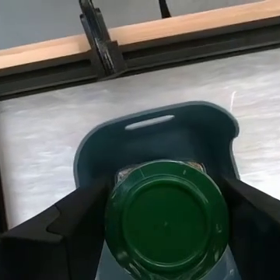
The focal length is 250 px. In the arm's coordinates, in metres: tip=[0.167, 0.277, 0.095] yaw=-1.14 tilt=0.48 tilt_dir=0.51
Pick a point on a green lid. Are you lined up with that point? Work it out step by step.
Green lid: at (117, 194)
Where the gripper would land: (165, 186)
Error right in the image ~ -0.017 m
Error up in the image ~ -0.001 m
Image right, in the arm's axes = (cos(yaw), sin(yaw)) = (cos(-1.14), sin(-1.14)) = (0.418, -0.909)
Image up, in the arm's axes = (-sin(yaw), cos(yaw)) = (0.909, 0.418)
Move = error right * image right + error up * image up = -0.017 * (0.418, -0.909) + (-0.001) * (0.909, 0.418) = (-0.008, 0.015) m
Target = tip + move = (0.167, 0.277) + (-0.008, 0.015) = (0.159, 0.292) m
Length of the move = sqrt((-0.008)**2 + 0.015**2) = 0.017 m
Lined up (within 0.02 m)? 0.017 < 0.02, so yes
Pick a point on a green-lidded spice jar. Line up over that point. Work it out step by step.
Green-lidded spice jar: at (166, 222)
Where the gripper would land: (165, 186)
Error right in the image ~ -0.001 m
Error up in the image ~ -0.010 m
Image right, in the arm's axes = (cos(yaw), sin(yaw)) = (cos(-1.14), sin(-1.14)) = (0.418, -0.909)
Image up, in the arm's axes = (-sin(yaw), cos(yaw)) = (0.909, 0.418)
Move = error right * image right + error up * image up = -0.001 * (0.418, -0.909) + (-0.010) * (0.909, 0.418) = (-0.010, -0.003) m
Target = tip + move = (0.167, 0.277) + (-0.010, -0.003) = (0.157, 0.274) m
Length of the move = sqrt((-0.010)**2 + (-0.003)**2) = 0.010 m
Lined up before the move (within 0.02 m)? 0.010 < 0.02, so yes
